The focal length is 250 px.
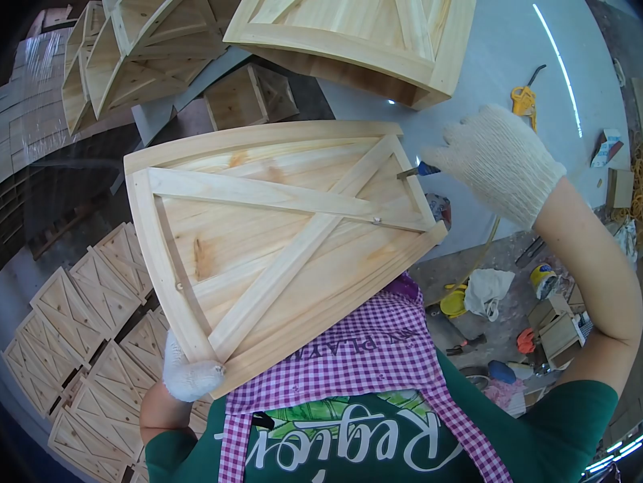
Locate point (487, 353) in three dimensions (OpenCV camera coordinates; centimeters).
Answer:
(55.4, 37.7, 63.2)

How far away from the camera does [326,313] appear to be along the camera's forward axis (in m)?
0.239

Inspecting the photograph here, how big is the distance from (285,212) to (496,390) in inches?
37.70

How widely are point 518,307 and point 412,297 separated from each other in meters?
0.408

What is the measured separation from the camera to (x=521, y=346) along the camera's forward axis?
546 mm

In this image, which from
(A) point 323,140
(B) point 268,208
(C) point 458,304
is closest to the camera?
(B) point 268,208

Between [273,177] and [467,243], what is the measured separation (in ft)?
1.437

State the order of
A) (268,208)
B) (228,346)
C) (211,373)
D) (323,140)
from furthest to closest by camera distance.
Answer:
1. (323,140)
2. (268,208)
3. (228,346)
4. (211,373)

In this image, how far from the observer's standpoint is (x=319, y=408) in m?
0.179

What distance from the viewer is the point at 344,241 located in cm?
27.6

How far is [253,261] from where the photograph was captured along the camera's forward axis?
0.727ft

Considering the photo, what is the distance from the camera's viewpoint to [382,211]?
0.296 m

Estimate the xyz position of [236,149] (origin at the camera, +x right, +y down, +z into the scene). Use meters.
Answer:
(-0.089, -0.096, 0.234)

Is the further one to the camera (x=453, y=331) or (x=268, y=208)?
(x=453, y=331)

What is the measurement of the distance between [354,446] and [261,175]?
0.263 m

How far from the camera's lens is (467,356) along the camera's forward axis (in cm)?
67.0

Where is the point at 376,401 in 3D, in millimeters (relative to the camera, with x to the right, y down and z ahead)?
(44, 134, 173)

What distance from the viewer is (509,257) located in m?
0.467

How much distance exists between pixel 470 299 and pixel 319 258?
0.486 m

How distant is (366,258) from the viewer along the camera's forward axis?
286 mm

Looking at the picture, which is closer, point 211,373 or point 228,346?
point 211,373

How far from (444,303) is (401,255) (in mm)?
380
